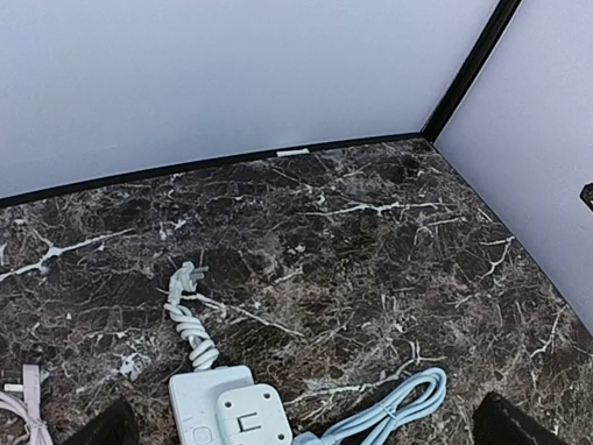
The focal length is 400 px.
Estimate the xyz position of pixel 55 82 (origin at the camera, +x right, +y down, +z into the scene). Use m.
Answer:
(-0.268, -0.154, 0.368)

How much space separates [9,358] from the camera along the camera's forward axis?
30.8cm

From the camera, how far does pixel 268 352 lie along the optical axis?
1.357ft

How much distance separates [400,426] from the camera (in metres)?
0.396

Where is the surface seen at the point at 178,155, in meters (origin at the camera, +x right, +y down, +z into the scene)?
(-0.171, -0.097, 0.558)

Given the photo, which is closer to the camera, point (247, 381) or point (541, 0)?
point (247, 381)

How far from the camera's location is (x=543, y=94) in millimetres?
669

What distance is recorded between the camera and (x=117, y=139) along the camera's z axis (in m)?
0.476

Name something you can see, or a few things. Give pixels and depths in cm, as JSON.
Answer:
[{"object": "white adapter", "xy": [253, 421], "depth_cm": 31.3}]

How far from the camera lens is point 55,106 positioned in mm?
391

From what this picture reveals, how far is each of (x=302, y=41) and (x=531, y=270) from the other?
0.574 m

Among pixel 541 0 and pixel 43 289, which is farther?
pixel 541 0

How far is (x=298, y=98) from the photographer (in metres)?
0.602

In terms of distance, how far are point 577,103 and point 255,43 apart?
1.993 ft

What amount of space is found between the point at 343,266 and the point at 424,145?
0.432 meters

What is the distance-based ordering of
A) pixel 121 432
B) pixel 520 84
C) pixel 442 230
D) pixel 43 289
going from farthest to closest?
1. pixel 520 84
2. pixel 442 230
3. pixel 43 289
4. pixel 121 432

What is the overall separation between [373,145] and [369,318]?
383mm

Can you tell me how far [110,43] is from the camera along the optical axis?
1.231ft
